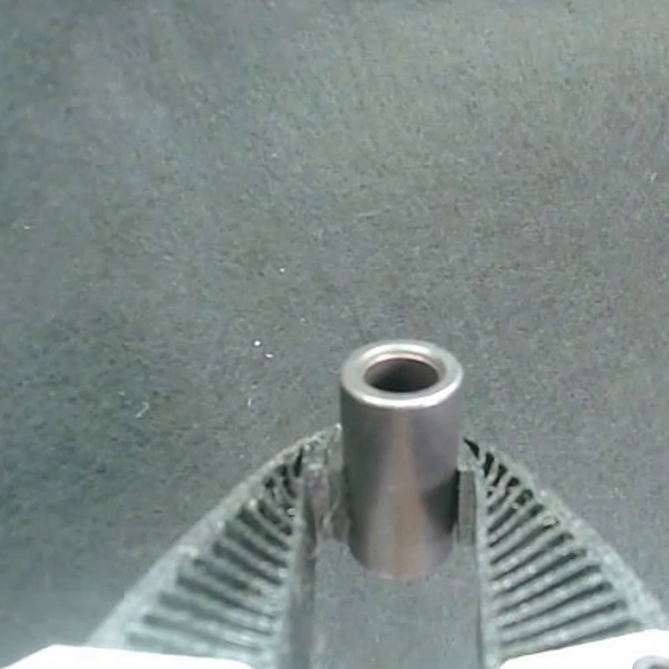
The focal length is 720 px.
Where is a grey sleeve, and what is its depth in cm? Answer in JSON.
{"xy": [399, 440], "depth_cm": 11.1}
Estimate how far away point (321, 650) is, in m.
0.160
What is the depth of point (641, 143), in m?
0.233
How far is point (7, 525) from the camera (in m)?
0.143
